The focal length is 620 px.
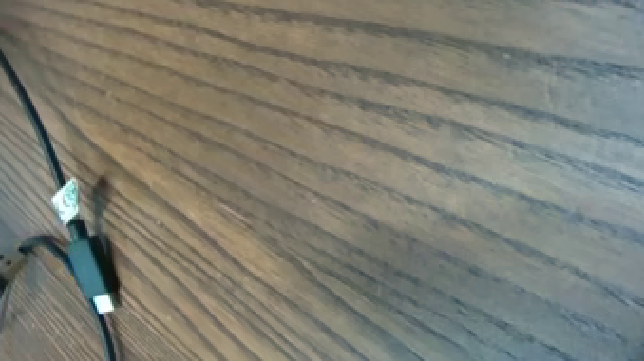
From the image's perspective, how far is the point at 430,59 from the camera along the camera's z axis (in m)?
0.124

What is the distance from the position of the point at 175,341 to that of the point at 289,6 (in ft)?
0.374

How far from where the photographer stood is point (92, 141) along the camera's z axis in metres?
0.216

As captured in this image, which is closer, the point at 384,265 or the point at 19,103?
the point at 384,265

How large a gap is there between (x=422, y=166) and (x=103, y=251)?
0.444 feet

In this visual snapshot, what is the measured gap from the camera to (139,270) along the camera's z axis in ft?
0.678

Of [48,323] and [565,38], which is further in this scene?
[48,323]

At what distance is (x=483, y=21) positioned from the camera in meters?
0.115

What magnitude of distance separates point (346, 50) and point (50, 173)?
155 millimetres

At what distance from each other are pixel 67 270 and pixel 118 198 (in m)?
0.054

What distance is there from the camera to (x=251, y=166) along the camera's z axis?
163 mm

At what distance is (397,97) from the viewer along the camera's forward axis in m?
0.130

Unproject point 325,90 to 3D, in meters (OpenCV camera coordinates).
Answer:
(0.001, -0.021, 0.143)

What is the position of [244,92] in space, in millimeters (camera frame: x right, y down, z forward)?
(-20, -23, 161)

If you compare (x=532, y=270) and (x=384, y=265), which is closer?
(x=532, y=270)

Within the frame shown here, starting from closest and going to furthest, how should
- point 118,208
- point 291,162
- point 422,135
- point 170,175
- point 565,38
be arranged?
point 565,38 < point 422,135 < point 291,162 < point 170,175 < point 118,208

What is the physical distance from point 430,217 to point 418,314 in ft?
0.072

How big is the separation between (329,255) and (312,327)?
0.021m

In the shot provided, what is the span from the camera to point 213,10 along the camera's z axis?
165mm

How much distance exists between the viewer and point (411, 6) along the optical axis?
0.410ft

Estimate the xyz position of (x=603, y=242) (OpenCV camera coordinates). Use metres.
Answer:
(0.049, 0.011, 0.107)

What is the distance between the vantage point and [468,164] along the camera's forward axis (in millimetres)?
122

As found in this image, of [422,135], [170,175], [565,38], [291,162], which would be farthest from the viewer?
[170,175]
